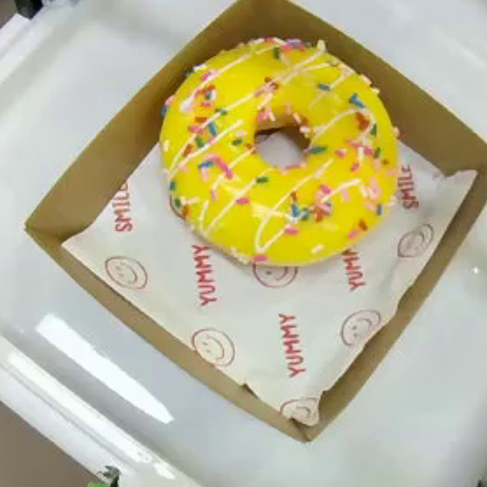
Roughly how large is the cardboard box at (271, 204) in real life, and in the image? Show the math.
Actual size ≈ 13.6 cm
Opposite edges: (132, 98), (414, 314)
Apparent size = √((414 - 132)² + (314 - 98)²) = 355 px
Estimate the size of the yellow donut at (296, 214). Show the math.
Actual size ≈ 9.0 cm
Opposite edges: (163, 152), (396, 152)
Apparent size = 396 - 163 = 233 px
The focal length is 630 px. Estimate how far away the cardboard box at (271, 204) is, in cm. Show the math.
Distance from the camera = focal length × actual size / apparent size = 630 × 13.6 / 355 = 24.1 cm
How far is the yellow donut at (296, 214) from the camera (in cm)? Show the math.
Distance from the camera = focal length × actual size / apparent size = 630 × 9.0 / 233 = 24.3 cm
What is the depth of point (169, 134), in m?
0.231
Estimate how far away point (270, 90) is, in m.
0.236
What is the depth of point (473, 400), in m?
0.249
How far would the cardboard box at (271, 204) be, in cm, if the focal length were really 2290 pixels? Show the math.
Distance from the camera = focal length × actual size / apparent size = 2290 × 13.6 / 355 = 87.7 cm
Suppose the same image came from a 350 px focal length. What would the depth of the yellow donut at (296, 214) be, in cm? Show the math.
Distance from the camera = focal length × actual size / apparent size = 350 × 9.0 / 233 = 13.5 cm
